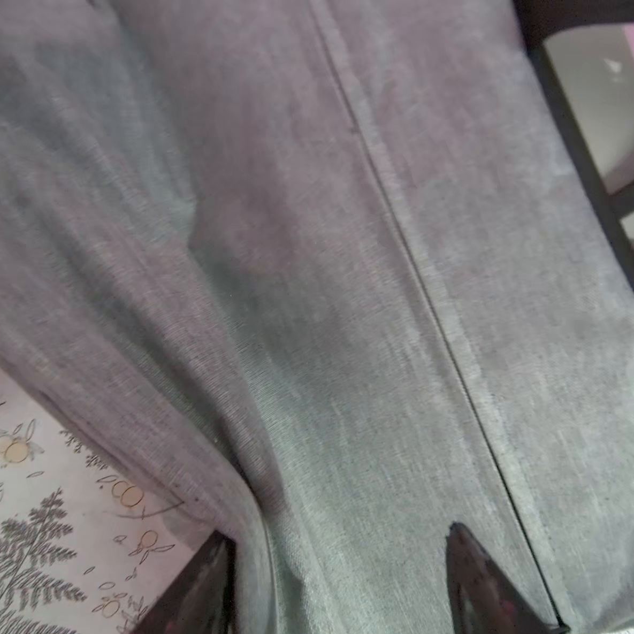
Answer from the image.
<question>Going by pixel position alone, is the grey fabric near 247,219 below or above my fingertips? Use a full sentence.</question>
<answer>The grey fabric near 247,219 appears above the fingertips in the image.</answer>
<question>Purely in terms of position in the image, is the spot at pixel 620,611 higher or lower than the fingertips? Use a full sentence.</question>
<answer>The spot at pixel 620,611 is lower in the image.</answer>
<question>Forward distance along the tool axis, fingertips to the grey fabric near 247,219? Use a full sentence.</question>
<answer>The approach depth from the fingertips to the grey fabric near 247,219 is about 0.068 m.</answer>
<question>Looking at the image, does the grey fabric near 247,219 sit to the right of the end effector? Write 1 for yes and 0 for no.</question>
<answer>0</answer>
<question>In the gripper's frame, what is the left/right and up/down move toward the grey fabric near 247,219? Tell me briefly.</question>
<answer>It's 0.037 m to the left and 0.062 m up.</answer>
